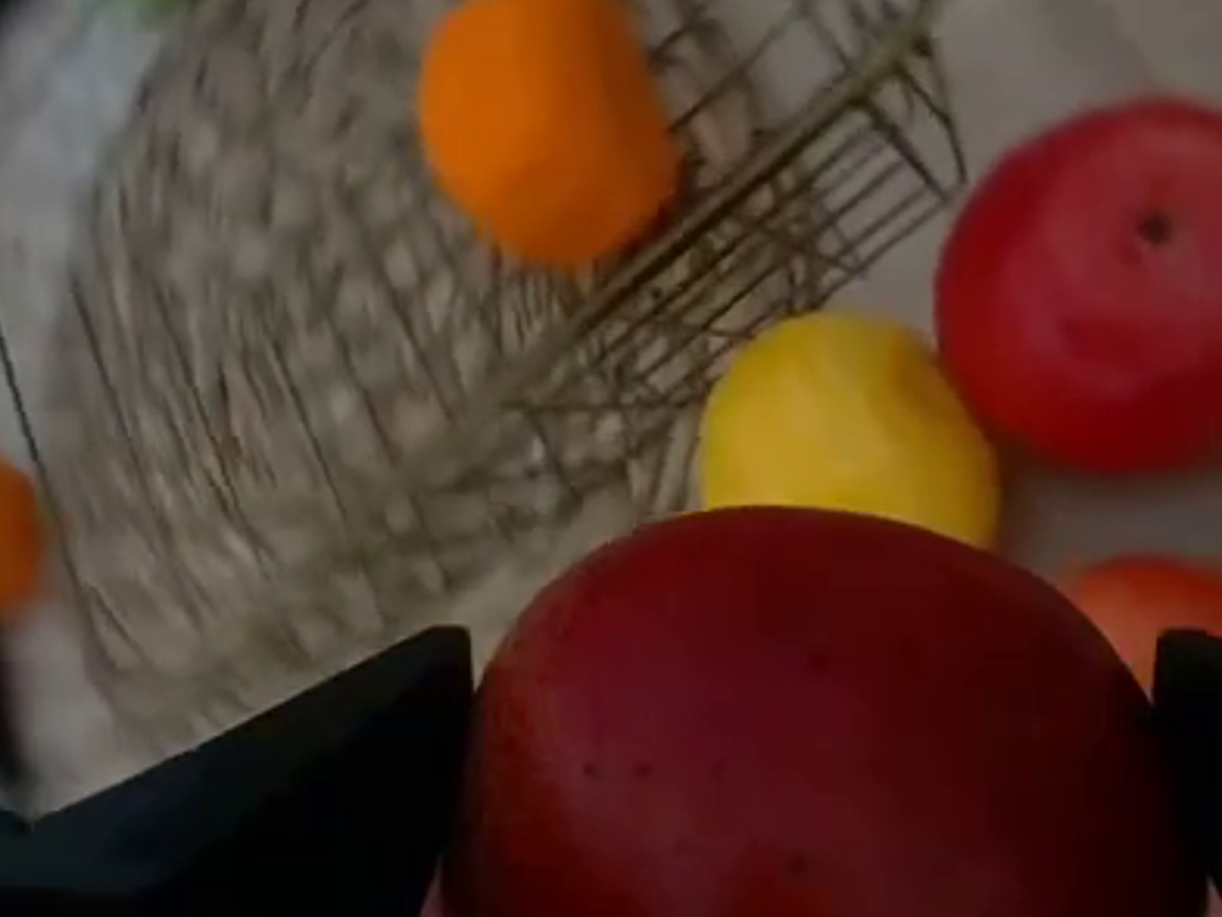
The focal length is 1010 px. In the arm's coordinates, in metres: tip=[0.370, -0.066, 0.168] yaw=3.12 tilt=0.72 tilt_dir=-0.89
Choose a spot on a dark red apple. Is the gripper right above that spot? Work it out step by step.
Dark red apple: pixel (808, 781)
Spot straight below the gripper: (833, 684)
Offset right in the picture ~ 0.007 m (measured in the arm's xy plane; from this camera angle, the point appears left of the landing spot)
Offset up in the picture ~ -0.008 m
Picture right, in the arm's axes = (cos(yaw), sin(yaw)) = (cos(3.12), sin(3.12)) = (-1.000, 0.022)
Picture up, in the arm's axes = (-sin(yaw), cos(yaw)) = (-0.022, -1.000)
Move = offset right * picture right + offset up * picture up = 0.007 * (-1.000, 0.022) + (-0.008) * (-0.022, -1.000) = (-0.007, 0.008) m
Target = tip + move = (0.370, -0.066) + (-0.007, 0.008) = (0.363, -0.058) m
Distance to move = sqrt((-0.007)**2 + 0.008**2) = 0.011 m
Lined up (within 0.02 m)? 0.011 < 0.02, so yes
